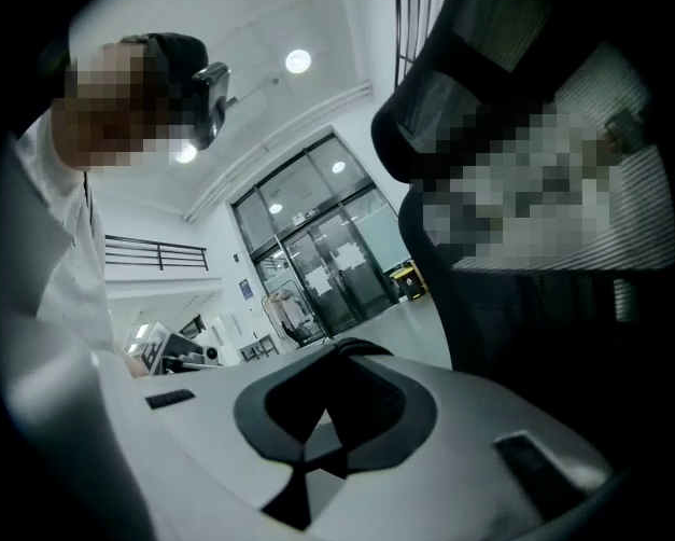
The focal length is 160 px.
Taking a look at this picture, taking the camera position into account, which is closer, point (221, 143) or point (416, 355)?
point (416, 355)

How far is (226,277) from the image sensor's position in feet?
11.70

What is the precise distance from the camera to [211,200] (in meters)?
3.44

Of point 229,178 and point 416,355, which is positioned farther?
point 229,178

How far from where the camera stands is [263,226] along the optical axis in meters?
3.78

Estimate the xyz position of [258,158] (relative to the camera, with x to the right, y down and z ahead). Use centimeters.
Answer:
(-193.2, -271.7, 330.0)

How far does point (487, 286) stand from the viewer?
159mm

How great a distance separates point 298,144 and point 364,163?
68.38 inches

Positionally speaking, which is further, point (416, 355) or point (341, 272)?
point (341, 272)

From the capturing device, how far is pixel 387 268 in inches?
126.38

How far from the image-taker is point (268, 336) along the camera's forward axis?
3.33 metres

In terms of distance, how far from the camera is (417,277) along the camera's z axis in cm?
275.2

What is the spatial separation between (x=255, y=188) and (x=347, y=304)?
376.1 cm

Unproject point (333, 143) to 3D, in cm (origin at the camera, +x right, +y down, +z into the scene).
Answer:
(-11.5, -318.8, 348.9)

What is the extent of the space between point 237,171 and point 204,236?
1982 millimetres

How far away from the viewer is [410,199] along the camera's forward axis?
25.6 centimetres

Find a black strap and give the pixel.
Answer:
(303, 480)

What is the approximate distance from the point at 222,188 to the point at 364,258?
12.847ft
